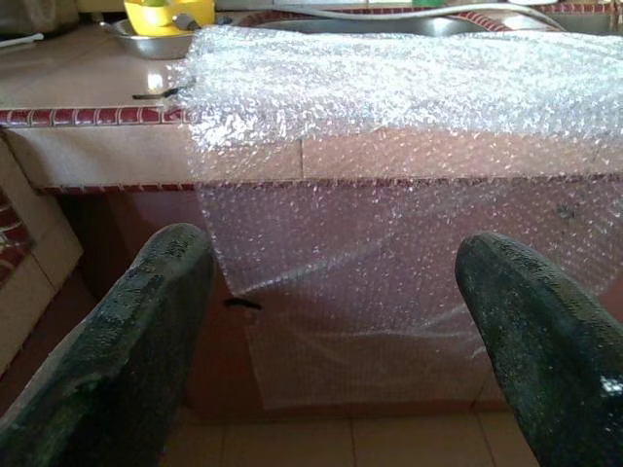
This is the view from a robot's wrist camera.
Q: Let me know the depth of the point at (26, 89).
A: Approximately 16.1 inches
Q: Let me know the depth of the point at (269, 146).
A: Approximately 13.8 inches
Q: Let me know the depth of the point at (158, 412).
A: Approximately 2.7 inches
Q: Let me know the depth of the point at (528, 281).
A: Approximately 3.0 inches
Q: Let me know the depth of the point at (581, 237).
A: Approximately 16.8 inches
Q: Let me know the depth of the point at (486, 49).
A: Approximately 15.1 inches
